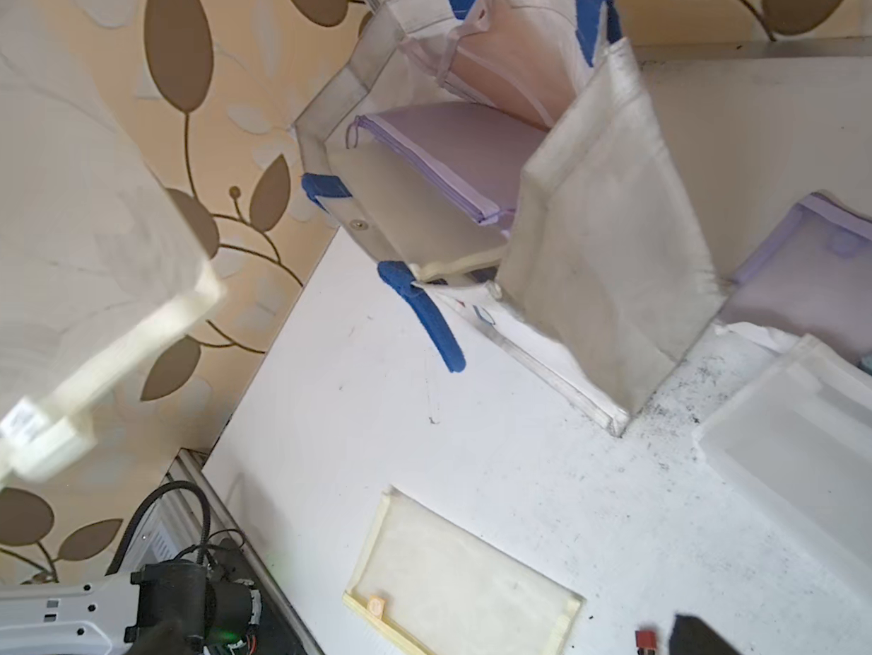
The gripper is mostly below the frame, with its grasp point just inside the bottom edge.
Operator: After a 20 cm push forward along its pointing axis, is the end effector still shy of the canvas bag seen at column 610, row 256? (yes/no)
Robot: yes
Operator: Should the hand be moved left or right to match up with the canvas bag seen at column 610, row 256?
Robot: right
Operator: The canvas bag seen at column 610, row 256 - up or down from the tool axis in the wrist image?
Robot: up
